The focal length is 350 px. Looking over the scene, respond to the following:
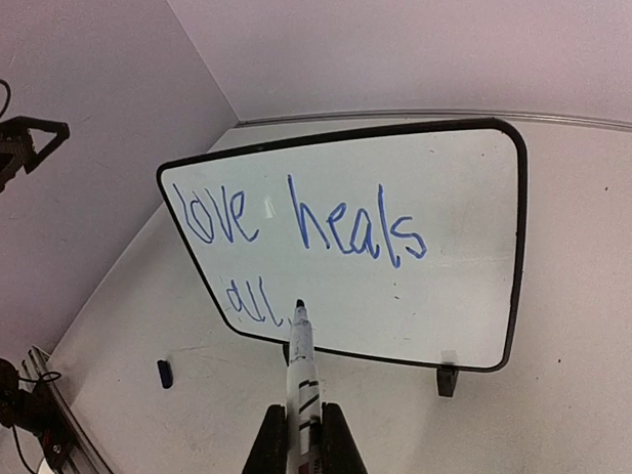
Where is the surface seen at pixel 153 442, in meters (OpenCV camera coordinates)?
(-0.198, 0.252, 0.349)

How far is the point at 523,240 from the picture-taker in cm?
19.2

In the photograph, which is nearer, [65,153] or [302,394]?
[302,394]

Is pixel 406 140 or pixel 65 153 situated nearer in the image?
pixel 406 140

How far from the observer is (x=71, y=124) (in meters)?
0.55

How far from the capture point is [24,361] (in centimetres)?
51.7

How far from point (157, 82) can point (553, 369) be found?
0.86m

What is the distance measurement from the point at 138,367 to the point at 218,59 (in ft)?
2.26

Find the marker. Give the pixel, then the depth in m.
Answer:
(301, 351), 0.110 m

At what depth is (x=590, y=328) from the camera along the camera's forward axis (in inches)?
10.08

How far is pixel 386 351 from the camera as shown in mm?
300

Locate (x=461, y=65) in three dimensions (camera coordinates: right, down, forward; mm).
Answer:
(245, -287, 509)

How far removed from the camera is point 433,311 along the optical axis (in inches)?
9.96

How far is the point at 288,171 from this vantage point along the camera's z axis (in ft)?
0.78

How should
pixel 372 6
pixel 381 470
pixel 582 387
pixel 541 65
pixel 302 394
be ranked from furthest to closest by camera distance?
1. pixel 372 6
2. pixel 541 65
3. pixel 582 387
4. pixel 302 394
5. pixel 381 470

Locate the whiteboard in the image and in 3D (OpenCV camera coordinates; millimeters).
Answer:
(467, 249), at (97, 8, 213)

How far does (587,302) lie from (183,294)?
0.52 metres

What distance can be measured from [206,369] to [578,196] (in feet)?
1.66

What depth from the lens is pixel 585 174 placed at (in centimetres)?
36.2
